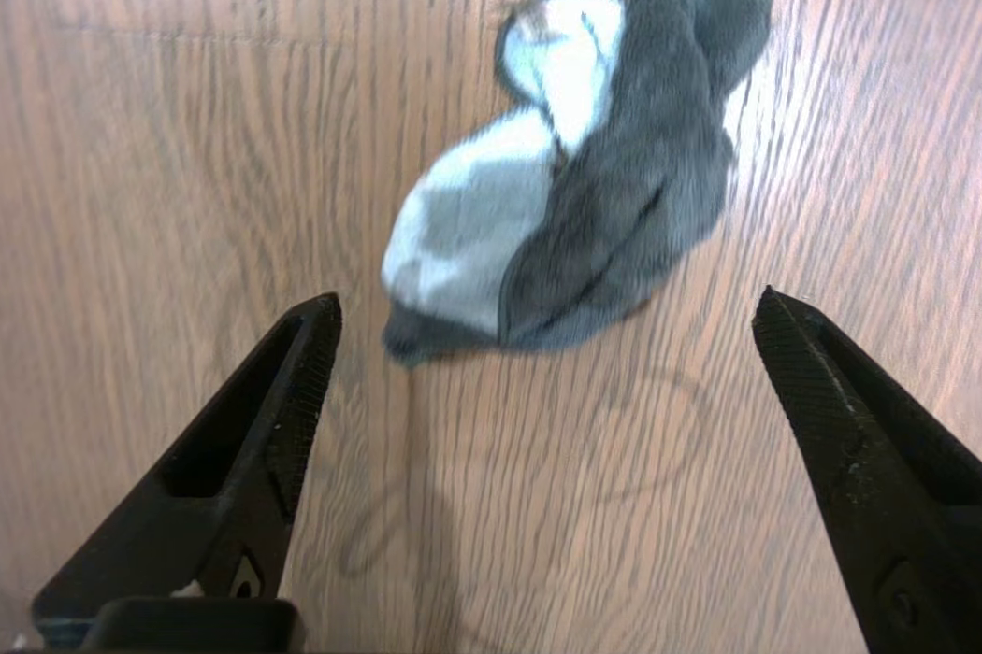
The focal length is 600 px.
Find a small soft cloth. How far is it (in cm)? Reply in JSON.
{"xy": [536, 246], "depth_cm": 23.2}
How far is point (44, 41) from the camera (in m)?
0.260
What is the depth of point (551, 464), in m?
0.335
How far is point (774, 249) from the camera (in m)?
0.283
